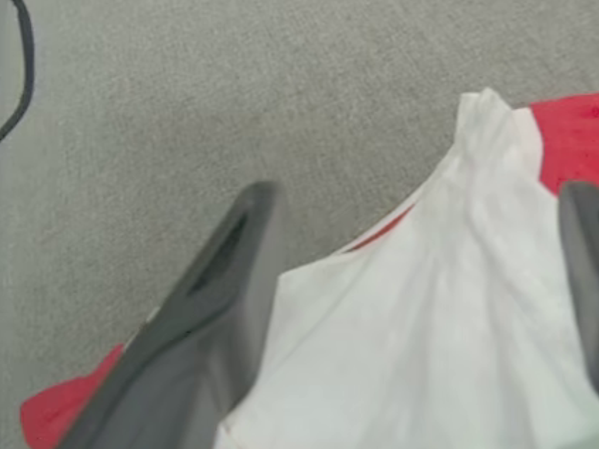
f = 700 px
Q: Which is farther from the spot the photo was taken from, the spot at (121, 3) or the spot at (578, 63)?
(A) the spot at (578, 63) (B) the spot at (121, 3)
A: (B)
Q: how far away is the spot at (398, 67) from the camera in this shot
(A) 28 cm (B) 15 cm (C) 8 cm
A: (A)
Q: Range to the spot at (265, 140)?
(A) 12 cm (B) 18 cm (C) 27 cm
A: (C)
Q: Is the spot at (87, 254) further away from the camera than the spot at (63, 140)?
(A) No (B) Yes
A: (A)
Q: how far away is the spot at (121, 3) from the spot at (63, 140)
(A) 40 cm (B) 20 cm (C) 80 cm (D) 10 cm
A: (D)
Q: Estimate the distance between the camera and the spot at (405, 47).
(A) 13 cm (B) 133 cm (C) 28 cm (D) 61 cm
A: (C)
